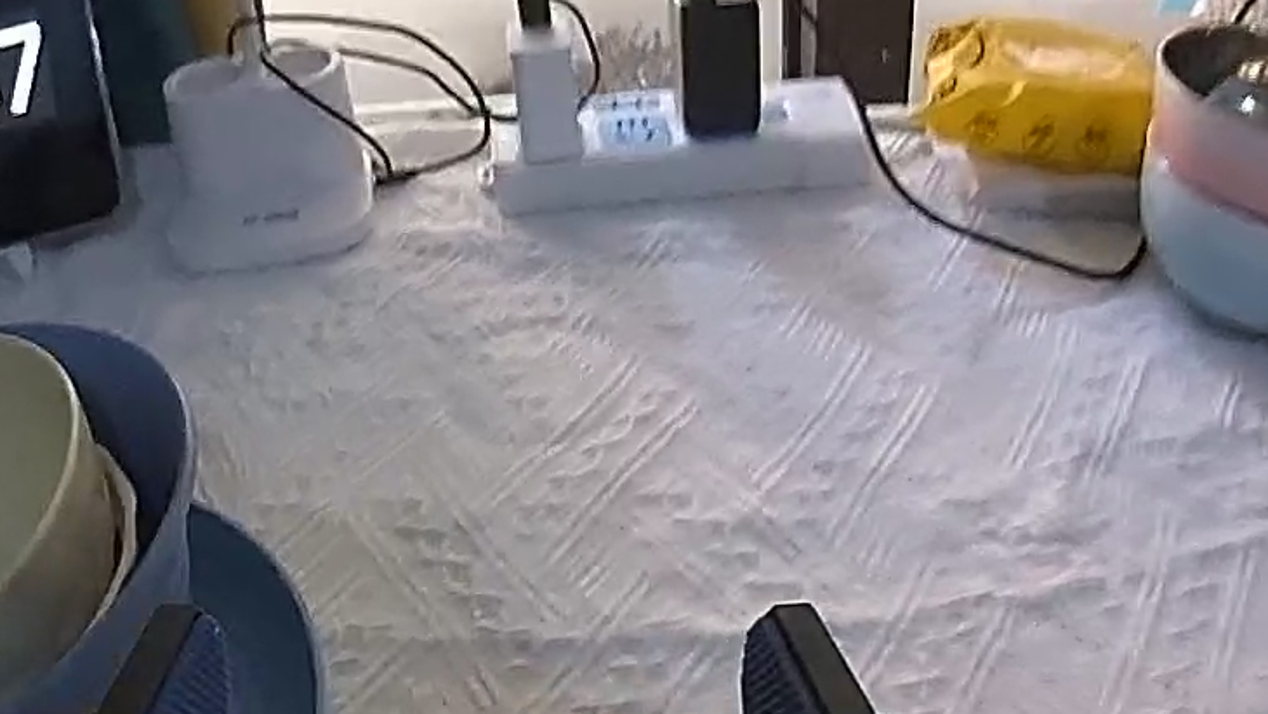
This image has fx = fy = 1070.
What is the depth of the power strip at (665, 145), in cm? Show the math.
Real size ~ 18.2 cm
Opposite edges: (488, 161), (862, 129)
Size in the image = sqrt((862 - 488)**2 + (161 - 129)**2) = 375 px
Depth = focal length * real size / size in the image = 1070 * 18.2 / 375 = 51.9 cm
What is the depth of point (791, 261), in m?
0.450
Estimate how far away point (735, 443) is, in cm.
36.5
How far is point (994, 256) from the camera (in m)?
0.434
